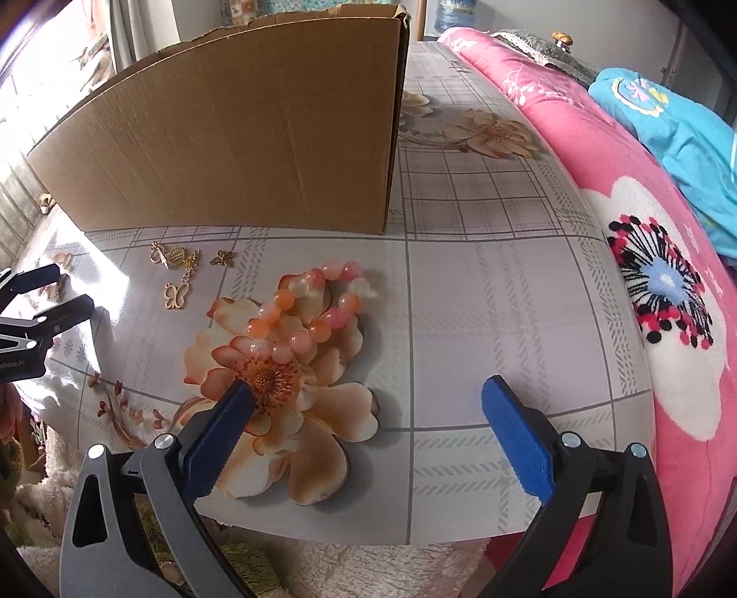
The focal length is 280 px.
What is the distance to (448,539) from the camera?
81 millimetres

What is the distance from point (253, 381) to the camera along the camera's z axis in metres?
0.12

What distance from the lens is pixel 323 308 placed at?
0.437 ft

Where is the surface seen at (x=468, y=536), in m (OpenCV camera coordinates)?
(0.042, 0.095, 0.080)

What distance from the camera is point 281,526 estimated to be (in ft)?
0.28

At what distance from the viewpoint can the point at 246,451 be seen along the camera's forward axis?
0.10 m

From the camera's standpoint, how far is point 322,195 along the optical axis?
0.423 feet

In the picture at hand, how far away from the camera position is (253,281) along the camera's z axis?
140 millimetres

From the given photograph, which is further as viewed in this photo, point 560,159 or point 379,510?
point 560,159

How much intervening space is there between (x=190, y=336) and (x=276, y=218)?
8.0cm

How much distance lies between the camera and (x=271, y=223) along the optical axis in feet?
0.50

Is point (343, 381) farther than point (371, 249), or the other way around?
point (371, 249)

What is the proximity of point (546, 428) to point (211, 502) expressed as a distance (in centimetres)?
13.6

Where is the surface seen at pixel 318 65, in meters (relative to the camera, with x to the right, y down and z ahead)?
(-0.015, -0.080, 0.068)

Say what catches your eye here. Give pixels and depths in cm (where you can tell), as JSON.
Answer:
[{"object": "flowered tablecloth", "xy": [483, 322], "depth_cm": 12.2}, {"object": "bead bracelet", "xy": [306, 311]}, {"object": "cardboard box", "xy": [239, 134], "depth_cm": 9.5}]

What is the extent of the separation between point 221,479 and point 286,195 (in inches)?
5.42

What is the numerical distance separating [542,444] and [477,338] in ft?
0.20

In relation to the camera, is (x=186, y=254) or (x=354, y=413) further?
(x=186, y=254)
